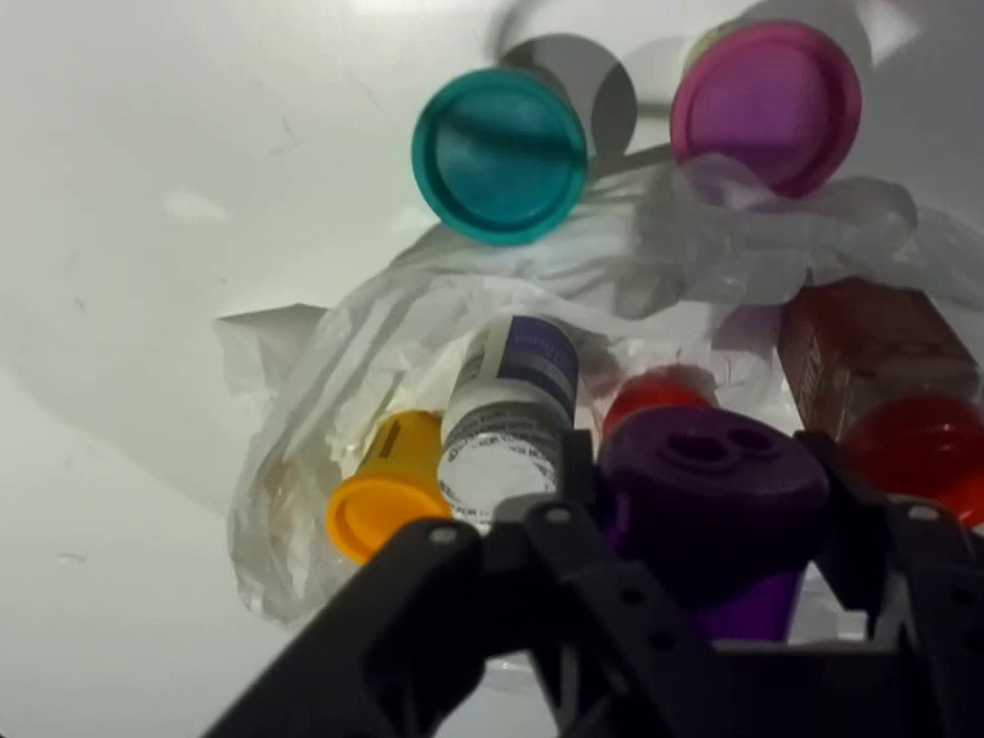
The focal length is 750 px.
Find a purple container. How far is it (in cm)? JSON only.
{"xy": [712, 483], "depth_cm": 13.8}
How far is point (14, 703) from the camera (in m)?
0.496
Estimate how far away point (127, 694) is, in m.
0.481
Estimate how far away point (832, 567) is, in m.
0.143
